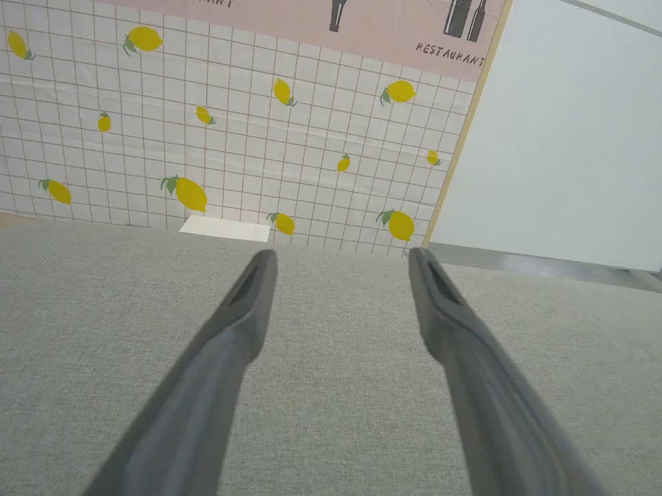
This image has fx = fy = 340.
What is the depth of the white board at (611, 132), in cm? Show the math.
Physical size ≈ 75.0 cm
Edge pixels: (567, 259), (647, 33)
Size in pixels = √((647 - 567)² + (259 - 33)²) = 240 px
Distance = focal length · physical size / size in pixels = 340 · 75.0 / 240 = 106.2 cm
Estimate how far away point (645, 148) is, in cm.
107.3
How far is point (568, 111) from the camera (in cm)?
100.3
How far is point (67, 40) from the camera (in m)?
0.72
